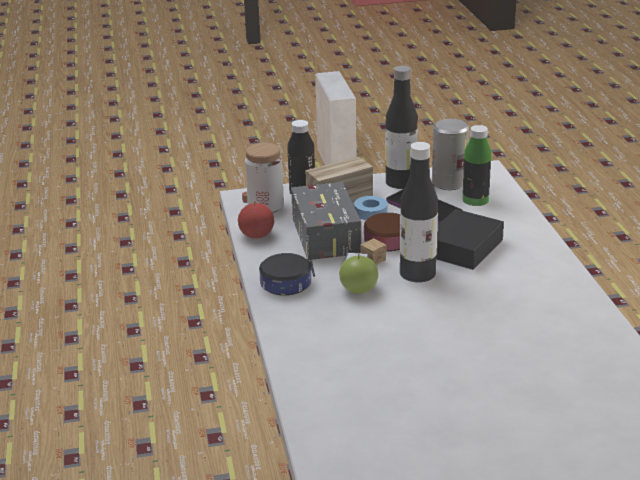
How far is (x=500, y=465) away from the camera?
140.6cm

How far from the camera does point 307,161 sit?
6.692 ft

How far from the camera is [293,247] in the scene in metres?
1.91

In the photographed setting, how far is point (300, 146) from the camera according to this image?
2.02 meters

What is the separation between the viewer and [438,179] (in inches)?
81.78

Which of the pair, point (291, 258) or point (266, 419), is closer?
point (291, 258)

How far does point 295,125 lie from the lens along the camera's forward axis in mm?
2018

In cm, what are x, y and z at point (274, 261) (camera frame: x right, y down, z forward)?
(-7.4, 3.5, 179.9)

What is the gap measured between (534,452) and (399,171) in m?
0.78

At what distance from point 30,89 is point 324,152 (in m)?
1.40

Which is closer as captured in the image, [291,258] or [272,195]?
[291,258]

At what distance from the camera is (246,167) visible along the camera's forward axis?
6.519 feet

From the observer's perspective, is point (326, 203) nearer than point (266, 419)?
Yes

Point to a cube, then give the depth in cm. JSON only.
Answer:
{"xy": [374, 250], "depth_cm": 183.2}

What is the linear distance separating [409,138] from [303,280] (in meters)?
0.42

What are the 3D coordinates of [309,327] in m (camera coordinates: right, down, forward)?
(-0.016, 0.135, 1.691)

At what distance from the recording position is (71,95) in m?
4.32

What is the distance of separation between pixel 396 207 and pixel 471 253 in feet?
0.83
